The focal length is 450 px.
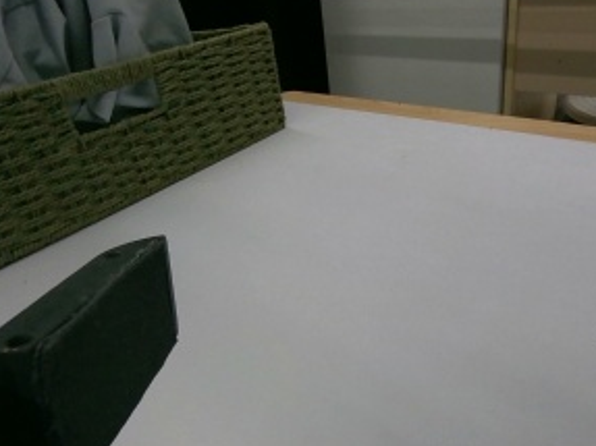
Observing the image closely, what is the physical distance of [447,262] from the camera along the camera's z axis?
0.28m

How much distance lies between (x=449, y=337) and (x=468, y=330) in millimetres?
11

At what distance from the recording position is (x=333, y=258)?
0.31m

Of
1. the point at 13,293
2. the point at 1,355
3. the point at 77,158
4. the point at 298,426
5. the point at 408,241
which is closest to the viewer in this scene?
the point at 1,355

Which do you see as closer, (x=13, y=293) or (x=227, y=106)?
(x=13, y=293)

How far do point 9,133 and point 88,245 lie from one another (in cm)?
10.0

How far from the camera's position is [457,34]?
1.46 m

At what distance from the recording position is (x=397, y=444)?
0.19 metres

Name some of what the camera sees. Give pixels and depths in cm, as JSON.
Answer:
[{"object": "basket wall", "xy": [67, 160], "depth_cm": 39.3}]

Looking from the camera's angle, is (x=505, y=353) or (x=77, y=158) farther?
(x=77, y=158)

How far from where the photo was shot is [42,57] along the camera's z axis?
0.41 metres

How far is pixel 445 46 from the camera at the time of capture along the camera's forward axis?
150.2 centimetres

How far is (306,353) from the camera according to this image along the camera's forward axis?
0.788 ft

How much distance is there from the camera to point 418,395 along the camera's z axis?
0.20m

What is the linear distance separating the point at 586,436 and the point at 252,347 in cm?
16.4

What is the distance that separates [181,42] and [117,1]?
66mm

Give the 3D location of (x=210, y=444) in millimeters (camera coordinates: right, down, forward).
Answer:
(-38, 99, 205)

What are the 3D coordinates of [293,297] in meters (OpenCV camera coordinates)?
(-0.002, 0.046, 0.280)
